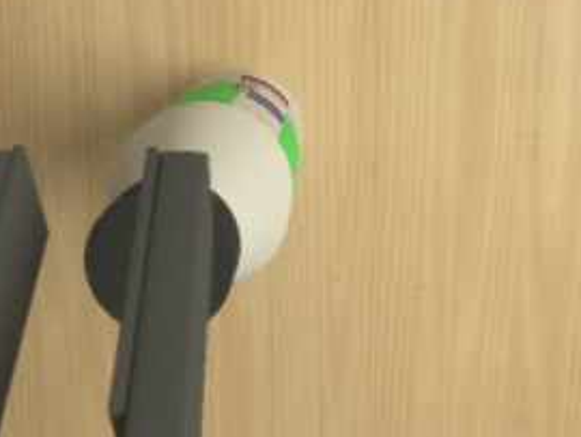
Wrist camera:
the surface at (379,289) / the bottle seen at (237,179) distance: 14.5 centimeters
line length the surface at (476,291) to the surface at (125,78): 15.7 centimeters
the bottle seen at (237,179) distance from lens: 17.3 centimeters
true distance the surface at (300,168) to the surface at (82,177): 8.6 centimeters
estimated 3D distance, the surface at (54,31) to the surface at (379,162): 13.4 centimeters
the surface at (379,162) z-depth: 29.1 centimeters
